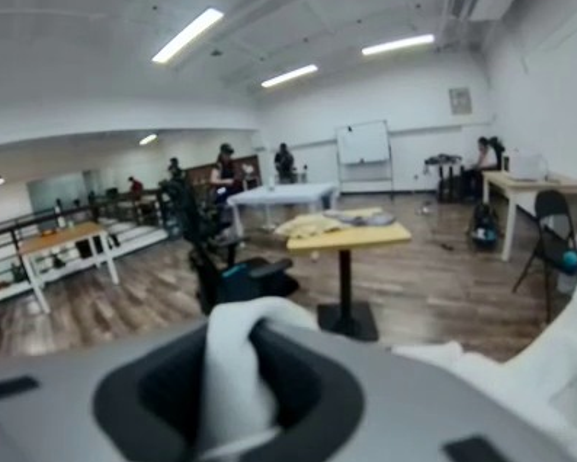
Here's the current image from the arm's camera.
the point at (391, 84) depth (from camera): 14.4 feet
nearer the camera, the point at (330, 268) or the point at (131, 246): the point at (330, 268)
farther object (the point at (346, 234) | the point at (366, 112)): the point at (366, 112)
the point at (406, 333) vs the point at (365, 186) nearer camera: the point at (406, 333)
